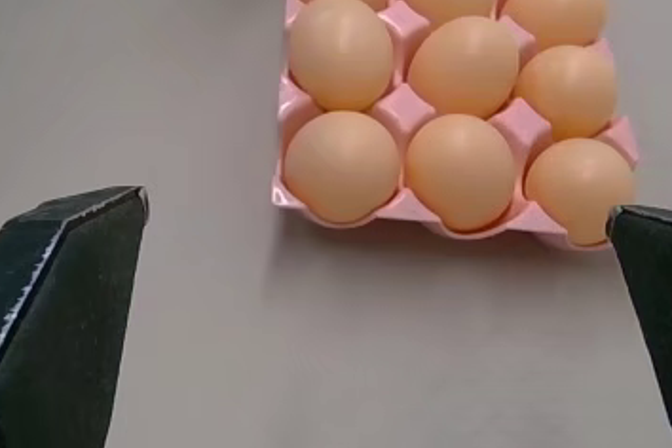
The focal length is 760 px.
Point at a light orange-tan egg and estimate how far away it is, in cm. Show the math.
Position in the image: (460, 169)
Opposite edges: (421, 128), (503, 210)
Size in the image = sqrt((503 - 421)**2 + (210 - 128)**2) = 116 px
Actual size ~ 4.0 cm
Depth = focal length * actual size / size in the image = 760 * 4.0 / 116 = 26.2 cm
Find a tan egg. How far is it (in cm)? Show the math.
Position in the image: (578, 179)
Opposite edges: (552, 217), (617, 152)
Size in the image = sqrt((617 - 552)**2 + (217 - 152)**2) = 92 px
Actual size ~ 3.4 cm
Depth = focal length * actual size / size in the image = 760 * 3.4 / 92 = 28.1 cm
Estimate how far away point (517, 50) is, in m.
0.295
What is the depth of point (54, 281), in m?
0.069
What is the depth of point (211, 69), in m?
0.323
